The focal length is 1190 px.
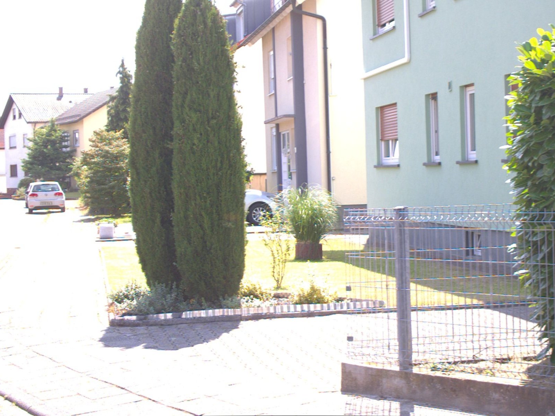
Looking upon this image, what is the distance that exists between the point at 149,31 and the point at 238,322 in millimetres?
3373

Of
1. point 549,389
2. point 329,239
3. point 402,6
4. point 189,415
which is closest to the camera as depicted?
point 549,389

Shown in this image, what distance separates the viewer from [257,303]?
12.5 m

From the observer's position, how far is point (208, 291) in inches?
491

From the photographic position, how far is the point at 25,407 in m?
8.59

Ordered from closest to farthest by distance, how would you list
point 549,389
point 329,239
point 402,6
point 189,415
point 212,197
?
point 549,389 < point 189,415 < point 212,197 < point 329,239 < point 402,6

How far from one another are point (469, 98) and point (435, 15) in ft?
8.38

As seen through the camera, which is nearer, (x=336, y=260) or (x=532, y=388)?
(x=532, y=388)

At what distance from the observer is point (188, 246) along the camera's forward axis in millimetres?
12634

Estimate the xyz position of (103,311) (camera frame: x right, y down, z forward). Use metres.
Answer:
(-2.04, 1.21, 13.93)

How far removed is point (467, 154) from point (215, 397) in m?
12.4

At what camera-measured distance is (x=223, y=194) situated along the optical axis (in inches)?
484

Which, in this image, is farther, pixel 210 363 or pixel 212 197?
pixel 212 197

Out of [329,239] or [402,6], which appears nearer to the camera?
[329,239]

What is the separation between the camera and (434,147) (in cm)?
2197

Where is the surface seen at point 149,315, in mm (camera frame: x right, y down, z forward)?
(-1354, 1136, 12608)

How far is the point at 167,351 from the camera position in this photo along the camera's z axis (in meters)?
10.7

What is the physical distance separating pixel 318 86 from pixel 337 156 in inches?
112

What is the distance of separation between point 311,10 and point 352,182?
556 centimetres

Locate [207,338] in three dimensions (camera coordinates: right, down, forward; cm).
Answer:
(-66, 123, 1123)

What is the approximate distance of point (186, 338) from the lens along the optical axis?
445 inches

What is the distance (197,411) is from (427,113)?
15066mm

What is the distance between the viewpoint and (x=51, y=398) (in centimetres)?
878
